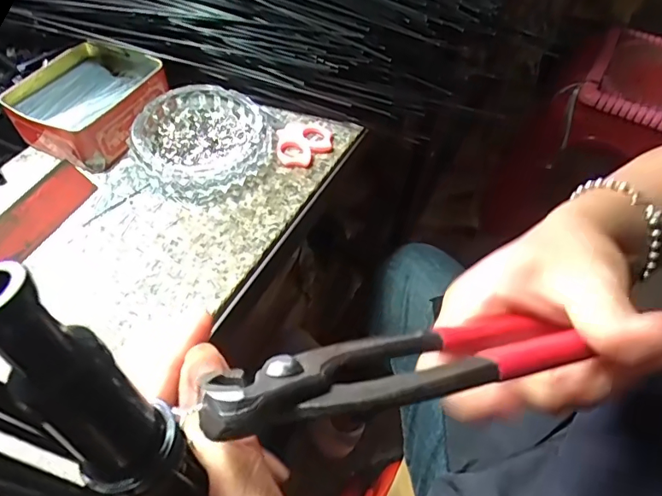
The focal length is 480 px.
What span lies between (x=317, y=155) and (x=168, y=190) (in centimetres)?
14.1

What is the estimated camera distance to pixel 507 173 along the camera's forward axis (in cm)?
121.6

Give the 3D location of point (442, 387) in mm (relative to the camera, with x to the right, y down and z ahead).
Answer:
(33, 42, 146)

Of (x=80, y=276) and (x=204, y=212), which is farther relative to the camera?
(x=204, y=212)

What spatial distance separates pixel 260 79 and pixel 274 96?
0.022m

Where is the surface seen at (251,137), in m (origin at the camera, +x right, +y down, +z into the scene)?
(-0.074, -0.103, 0.436)

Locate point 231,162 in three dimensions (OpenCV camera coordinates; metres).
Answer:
(-0.090, -0.077, 0.422)

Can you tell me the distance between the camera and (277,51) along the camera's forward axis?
1.483 ft

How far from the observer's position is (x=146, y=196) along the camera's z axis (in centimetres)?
41.3

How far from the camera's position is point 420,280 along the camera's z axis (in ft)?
1.819

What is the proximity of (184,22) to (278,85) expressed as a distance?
10.7 centimetres

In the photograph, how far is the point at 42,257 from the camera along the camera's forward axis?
1.208 ft

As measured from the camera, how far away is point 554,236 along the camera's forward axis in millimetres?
223

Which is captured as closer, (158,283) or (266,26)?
(158,283)

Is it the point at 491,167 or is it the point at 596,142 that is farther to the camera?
the point at 491,167

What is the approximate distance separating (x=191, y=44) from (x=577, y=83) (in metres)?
0.814

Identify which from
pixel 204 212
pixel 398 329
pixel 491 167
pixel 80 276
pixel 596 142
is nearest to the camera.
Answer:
pixel 80 276

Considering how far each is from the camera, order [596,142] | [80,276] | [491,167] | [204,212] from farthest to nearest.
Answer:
[491,167], [596,142], [204,212], [80,276]

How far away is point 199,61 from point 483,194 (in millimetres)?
990

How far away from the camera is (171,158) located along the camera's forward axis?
0.427 meters

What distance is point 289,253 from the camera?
110.7 centimetres

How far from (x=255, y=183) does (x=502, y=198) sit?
1.020 m

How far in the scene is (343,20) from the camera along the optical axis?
45.3 cm
